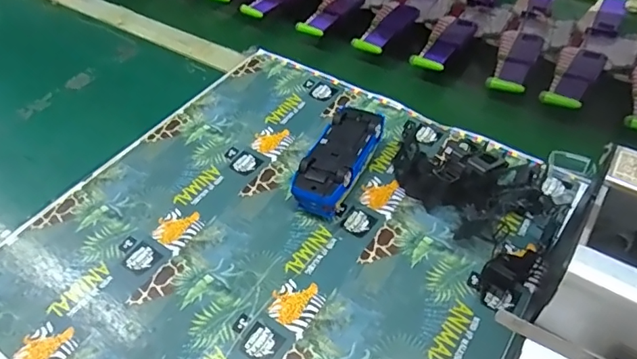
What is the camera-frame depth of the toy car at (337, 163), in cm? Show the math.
Opposite edges: (361, 109), (309, 212)
Real span across the line of sight ≈ 11.6 cm
Span in the image = sqrt((361 - 309)^2 + (212 - 109)^2) = 115 px
Focal length ≈ 490 px
Depth = focal length * real span / span in the image = 490 * 11.6 / 115 = 49.4 cm
